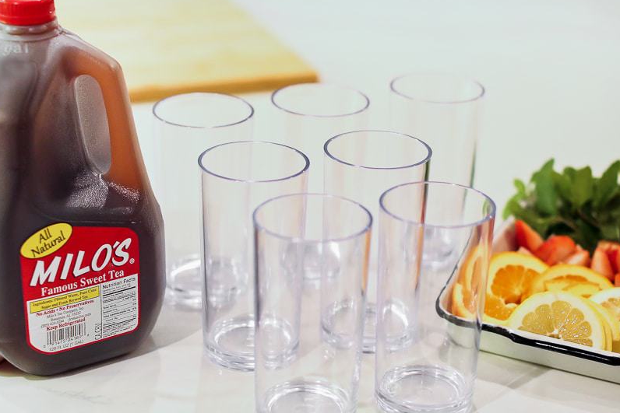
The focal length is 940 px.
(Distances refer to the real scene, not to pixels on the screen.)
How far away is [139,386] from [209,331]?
0.09 m

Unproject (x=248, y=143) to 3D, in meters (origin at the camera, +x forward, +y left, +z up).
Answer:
(0.91, 0.06, 0.06)

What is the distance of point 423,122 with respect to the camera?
1083 mm

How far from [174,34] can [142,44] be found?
8 cm

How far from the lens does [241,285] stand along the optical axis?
3.23ft

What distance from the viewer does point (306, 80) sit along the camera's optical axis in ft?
5.47

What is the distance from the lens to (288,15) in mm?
2082

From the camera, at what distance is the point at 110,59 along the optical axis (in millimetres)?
796

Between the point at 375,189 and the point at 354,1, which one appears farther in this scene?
the point at 354,1

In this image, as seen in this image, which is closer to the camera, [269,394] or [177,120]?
[269,394]

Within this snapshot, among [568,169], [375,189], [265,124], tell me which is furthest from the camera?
[265,124]

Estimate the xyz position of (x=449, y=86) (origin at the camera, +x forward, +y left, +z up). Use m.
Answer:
(1.18, -0.17, 0.15)

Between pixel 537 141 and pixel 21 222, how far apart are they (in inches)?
36.0

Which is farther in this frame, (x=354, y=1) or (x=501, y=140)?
(x=354, y=1)

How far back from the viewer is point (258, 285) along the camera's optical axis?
0.78m

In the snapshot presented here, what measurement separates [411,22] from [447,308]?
1311 mm

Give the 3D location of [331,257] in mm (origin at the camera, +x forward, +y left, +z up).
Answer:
(753, -17, -40)

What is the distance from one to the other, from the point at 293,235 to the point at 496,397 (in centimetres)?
25

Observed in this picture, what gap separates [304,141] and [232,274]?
0.16m

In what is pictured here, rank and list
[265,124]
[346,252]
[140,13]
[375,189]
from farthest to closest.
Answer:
[140,13]
[265,124]
[375,189]
[346,252]

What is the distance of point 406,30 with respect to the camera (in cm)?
200

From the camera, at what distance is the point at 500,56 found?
186 centimetres

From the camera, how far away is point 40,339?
84 centimetres
